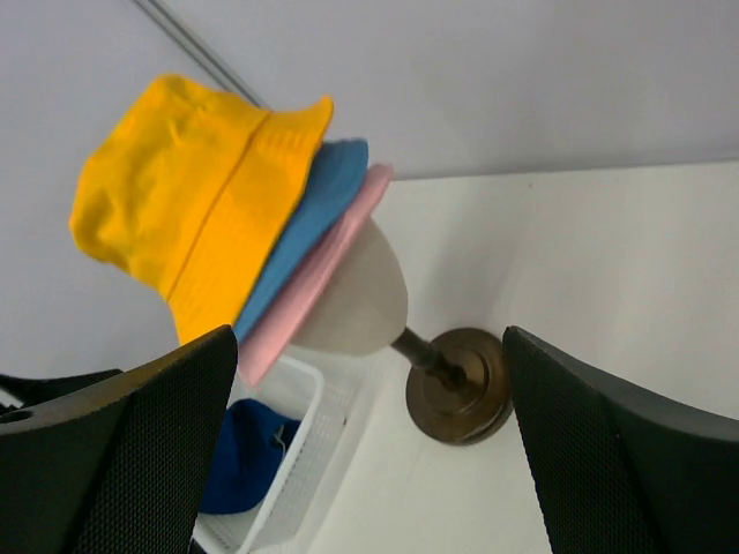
<question>Quick one: depth of the beige head form at pixel (356, 301), in meters? Answer in a sentence.</question>
<answer>The beige head form at pixel (356, 301) has a depth from the camera of 0.322 metres.</answer>
<question>Can you tell me whether the yellow hat at pixel (184, 189) or the surface at (613, 409) is closer to the camera? Answer in a sentence.</question>
<answer>When the yellow hat at pixel (184, 189) and the surface at (613, 409) are compared by distance to the camera, the closer is the surface at (613, 409).</answer>
<question>Range to the surface at (216, 287), in meters? Answer in a sentence.</question>
<answer>From the viewpoint of this photo, the surface at (216, 287) is 0.288 metres away.</answer>
<question>Check: the surface at (134, 245) nearer than 0.6 metres to camera?</question>
<answer>Yes</answer>
<question>the depth at the surface at (295, 139), in meters? Answer in a sentence.</question>
<answer>The surface at (295, 139) sits 0.293 metres from the camera.</answer>
<question>The surface at (238, 141) from the yellow hat at pixel (184, 189), distance, in meters? Answer in a sentence.</question>
<answer>The distance of the surface at (238, 141) from the yellow hat at pixel (184, 189) is about 0.046 metres.</answer>
<question>Estimate the camera's range to the surface at (217, 110). [meters] Answer in a sentence.</question>
<answer>From the viewpoint of this photo, the surface at (217, 110) is 0.294 metres away.</answer>
